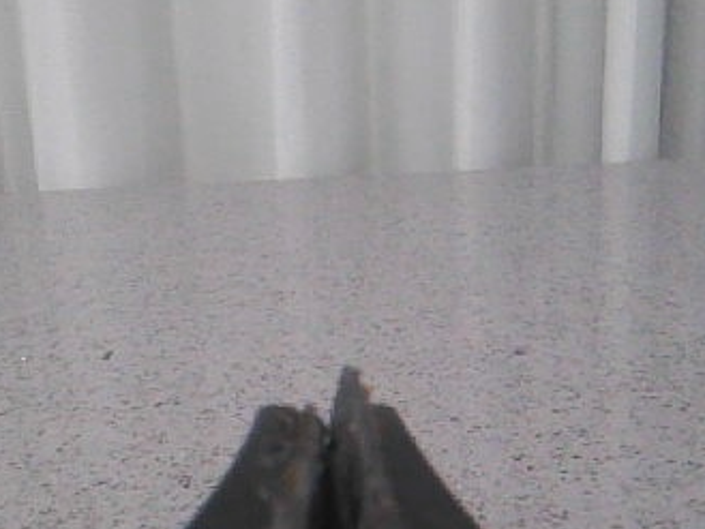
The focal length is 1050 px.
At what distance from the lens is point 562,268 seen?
53.5 centimetres

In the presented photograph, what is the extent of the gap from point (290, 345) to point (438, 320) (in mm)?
70

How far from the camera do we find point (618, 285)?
507 millimetres

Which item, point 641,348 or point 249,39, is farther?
point 249,39

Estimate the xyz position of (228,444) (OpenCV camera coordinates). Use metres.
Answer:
(-0.044, 0.063, 0.369)

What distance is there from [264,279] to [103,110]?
0.26 meters

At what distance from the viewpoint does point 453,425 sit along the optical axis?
0.38m

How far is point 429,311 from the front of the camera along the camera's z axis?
0.49 metres

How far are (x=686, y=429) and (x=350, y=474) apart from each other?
0.938 feet

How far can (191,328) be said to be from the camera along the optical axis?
1.569 feet

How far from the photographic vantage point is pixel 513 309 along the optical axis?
482mm

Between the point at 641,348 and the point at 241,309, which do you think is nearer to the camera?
the point at 641,348

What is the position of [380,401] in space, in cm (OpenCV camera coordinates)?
(1.1, 5.2, 39.9)

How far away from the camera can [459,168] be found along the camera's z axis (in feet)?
2.49

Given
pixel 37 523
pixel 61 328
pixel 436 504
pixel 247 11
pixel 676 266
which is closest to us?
pixel 436 504

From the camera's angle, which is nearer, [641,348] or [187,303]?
[641,348]

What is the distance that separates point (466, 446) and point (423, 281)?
173 mm

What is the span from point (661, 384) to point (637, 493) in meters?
0.08

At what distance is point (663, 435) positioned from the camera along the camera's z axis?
36.4 cm

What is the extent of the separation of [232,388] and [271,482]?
12.50 inches

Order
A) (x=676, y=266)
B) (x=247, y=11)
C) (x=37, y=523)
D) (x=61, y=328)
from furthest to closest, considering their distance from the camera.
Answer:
1. (x=247, y=11)
2. (x=676, y=266)
3. (x=61, y=328)
4. (x=37, y=523)

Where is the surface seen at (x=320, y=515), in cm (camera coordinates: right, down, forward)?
(-0.3, 2.5, 10.4)

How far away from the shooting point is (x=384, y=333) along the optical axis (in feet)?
1.52
